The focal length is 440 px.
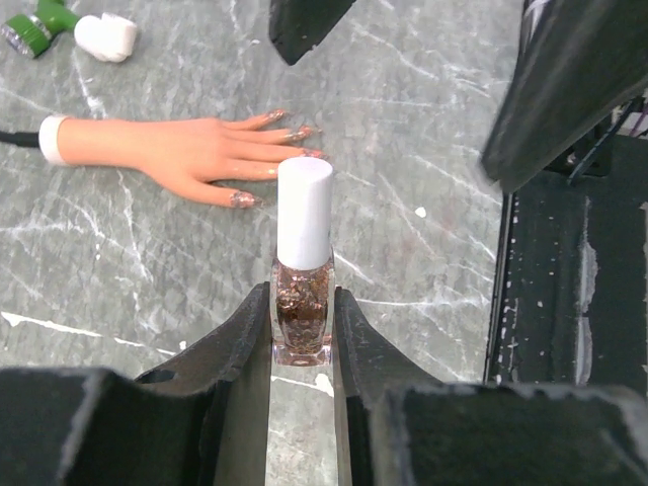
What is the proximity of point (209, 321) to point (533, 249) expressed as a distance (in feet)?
0.968

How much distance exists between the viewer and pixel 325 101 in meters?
0.451

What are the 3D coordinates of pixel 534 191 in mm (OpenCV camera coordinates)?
(196, -48, 404)

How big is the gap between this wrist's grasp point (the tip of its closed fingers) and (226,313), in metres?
0.256

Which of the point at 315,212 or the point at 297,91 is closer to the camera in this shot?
the point at 315,212

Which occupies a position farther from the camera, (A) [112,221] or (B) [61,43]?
(B) [61,43]

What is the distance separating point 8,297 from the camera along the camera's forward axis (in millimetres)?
405

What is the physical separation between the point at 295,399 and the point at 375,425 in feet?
1.149

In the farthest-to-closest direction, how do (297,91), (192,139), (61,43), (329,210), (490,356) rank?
(61,43) → (297,91) → (192,139) → (490,356) → (329,210)

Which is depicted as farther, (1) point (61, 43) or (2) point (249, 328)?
(1) point (61, 43)

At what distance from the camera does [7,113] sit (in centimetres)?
47.0

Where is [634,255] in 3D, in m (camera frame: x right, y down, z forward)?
(0.272, 0.011, 0.378)

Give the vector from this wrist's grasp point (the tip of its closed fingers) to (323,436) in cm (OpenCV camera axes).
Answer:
(0.5, 13.8, 20.2)

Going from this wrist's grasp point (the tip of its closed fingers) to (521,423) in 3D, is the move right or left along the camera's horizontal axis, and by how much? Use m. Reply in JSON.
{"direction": "right", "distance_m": 0.020}

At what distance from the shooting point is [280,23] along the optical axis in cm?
12.4

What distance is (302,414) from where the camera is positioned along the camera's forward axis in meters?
0.358

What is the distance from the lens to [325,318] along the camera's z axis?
136mm

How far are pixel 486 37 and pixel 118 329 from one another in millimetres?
471

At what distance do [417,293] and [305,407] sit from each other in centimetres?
13.6

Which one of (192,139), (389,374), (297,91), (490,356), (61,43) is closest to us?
(389,374)

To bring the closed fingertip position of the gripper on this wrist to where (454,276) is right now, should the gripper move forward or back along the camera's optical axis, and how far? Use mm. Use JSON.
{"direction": "forward", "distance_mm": 237}

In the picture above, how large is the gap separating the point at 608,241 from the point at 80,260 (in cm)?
48.3

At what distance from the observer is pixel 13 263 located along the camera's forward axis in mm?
415

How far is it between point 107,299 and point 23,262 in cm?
9.6

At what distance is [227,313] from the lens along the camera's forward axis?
38.8cm

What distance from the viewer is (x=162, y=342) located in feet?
1.256

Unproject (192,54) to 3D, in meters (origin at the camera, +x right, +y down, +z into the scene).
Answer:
(-0.144, -0.208, 0.481)
